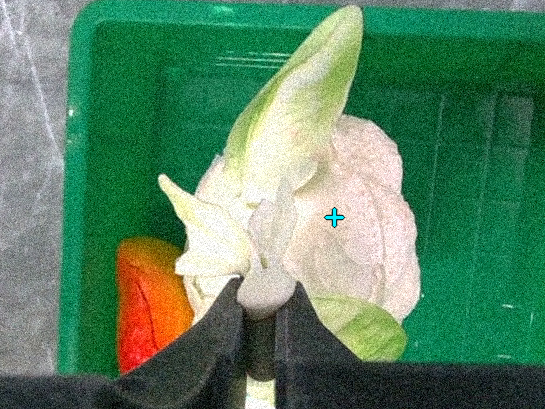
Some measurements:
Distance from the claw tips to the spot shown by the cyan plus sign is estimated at 0.043 meters.
